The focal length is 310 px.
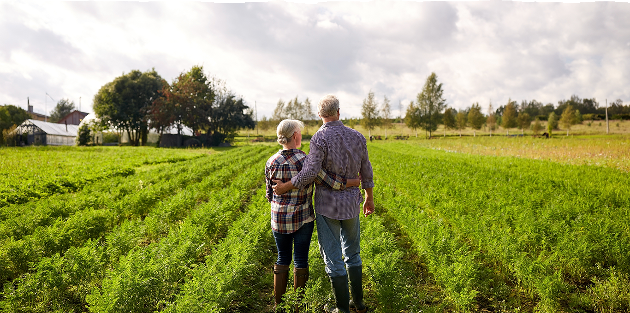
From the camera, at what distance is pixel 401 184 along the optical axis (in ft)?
30.1

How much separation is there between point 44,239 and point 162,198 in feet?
13.1

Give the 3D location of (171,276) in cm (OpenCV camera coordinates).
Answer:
(-167, 140, 356)

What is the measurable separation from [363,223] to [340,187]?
271 cm

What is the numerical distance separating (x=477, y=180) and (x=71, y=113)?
7931cm

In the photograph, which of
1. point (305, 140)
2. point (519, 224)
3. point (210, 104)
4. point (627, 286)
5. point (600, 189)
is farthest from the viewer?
point (305, 140)

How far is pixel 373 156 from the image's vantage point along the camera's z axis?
18.2m

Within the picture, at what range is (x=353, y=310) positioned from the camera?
3367 millimetres

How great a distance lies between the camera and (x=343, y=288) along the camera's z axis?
2879mm

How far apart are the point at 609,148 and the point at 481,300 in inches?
769

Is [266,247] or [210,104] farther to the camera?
[210,104]

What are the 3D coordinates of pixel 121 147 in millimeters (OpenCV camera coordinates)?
(-17941, -853, 28297)

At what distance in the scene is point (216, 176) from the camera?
34.3 feet

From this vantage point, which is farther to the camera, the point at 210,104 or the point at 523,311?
the point at 210,104

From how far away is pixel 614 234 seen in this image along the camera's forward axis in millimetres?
4160

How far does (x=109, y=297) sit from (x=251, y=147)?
84.8 ft

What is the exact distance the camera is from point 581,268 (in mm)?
3859

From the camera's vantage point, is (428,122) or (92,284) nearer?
(92,284)

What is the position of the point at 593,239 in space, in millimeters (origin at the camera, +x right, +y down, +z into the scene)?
(3774, 1124, 4141)

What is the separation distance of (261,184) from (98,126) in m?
32.7

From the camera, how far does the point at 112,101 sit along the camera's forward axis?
1356 inches

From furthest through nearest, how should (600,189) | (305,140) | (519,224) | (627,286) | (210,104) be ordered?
(305,140) → (210,104) → (600,189) → (519,224) → (627,286)

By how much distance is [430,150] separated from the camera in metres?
24.4
